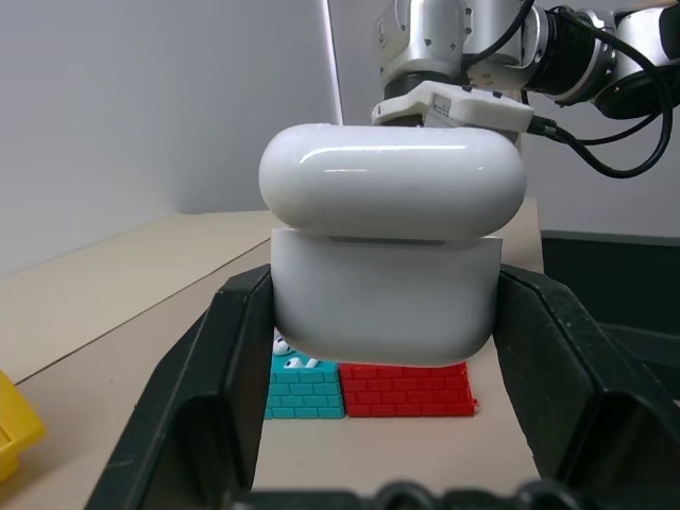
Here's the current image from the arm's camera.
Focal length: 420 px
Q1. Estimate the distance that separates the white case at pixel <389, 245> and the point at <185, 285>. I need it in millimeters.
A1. 453 mm

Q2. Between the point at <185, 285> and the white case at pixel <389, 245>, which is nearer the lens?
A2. the white case at pixel <389, 245>

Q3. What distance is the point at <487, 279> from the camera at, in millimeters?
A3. 87 mm

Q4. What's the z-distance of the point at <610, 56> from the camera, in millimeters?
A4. 310 mm

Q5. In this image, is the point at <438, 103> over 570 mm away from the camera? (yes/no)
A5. no

